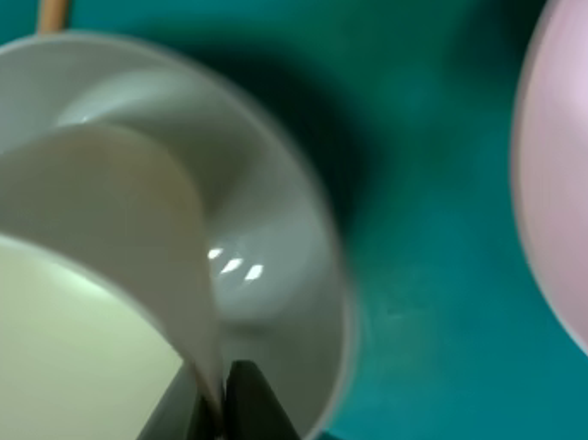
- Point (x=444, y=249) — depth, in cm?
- 16.0cm
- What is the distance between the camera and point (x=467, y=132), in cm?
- 14.7cm
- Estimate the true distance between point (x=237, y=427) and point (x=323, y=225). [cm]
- 8.7cm
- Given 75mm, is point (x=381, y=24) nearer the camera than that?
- no
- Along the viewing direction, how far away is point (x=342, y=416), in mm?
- 189mm
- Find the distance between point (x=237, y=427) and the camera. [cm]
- 7.1cm
